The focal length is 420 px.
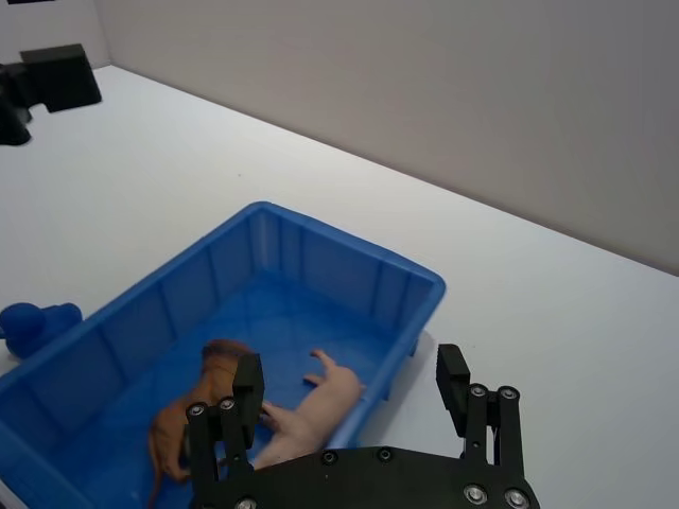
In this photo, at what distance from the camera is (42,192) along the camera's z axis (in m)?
0.484

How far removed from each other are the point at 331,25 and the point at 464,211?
28.4cm

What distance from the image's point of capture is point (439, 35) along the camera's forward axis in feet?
1.485

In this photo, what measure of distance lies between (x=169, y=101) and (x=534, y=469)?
71.0cm

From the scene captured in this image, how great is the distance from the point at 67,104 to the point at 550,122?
1.444 feet

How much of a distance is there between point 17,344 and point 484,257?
1.357ft

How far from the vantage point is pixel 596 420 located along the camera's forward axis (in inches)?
11.96

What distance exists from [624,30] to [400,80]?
8.88 inches

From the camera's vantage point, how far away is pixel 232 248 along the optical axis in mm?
350

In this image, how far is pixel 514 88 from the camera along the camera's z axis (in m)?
0.438

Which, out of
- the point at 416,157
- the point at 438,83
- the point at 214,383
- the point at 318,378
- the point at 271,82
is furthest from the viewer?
the point at 271,82

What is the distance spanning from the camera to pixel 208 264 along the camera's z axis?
1.081 feet

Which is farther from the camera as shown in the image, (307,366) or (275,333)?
(275,333)

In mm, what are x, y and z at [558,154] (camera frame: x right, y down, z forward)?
(238, -109, 447)

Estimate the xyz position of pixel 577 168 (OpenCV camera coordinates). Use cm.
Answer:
(25.7, -9.3, 44.3)

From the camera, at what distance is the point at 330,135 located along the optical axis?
1.996ft

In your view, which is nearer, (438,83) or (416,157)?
(438,83)

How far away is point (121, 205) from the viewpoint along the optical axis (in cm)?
47.5

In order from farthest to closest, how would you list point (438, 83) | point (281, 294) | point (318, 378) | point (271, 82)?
point (271, 82) > point (438, 83) > point (281, 294) > point (318, 378)

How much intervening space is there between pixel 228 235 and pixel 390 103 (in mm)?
303

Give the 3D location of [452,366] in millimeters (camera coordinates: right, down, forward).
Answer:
(44, 43, 160)

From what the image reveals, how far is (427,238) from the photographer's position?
1.496 ft

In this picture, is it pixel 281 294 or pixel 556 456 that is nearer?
pixel 556 456
